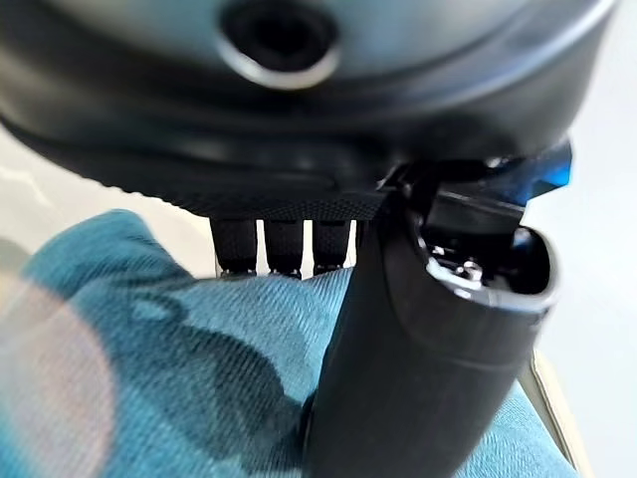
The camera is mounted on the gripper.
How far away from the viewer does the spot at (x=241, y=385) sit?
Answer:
9.4 centimetres
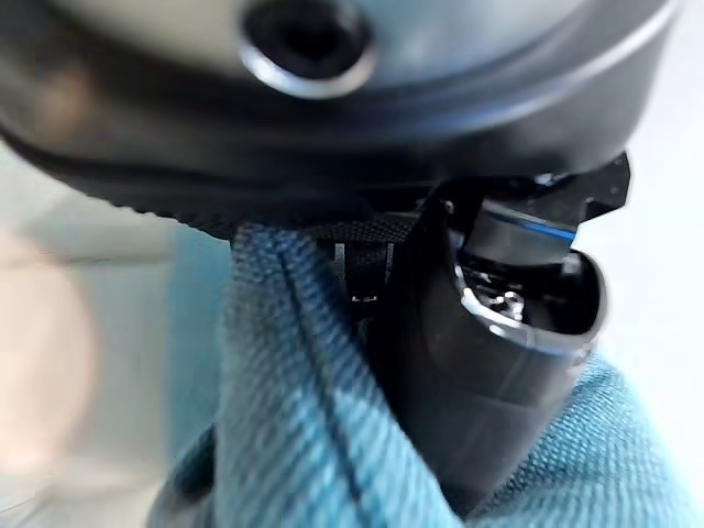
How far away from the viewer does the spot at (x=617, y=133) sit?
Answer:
5.7 centimetres
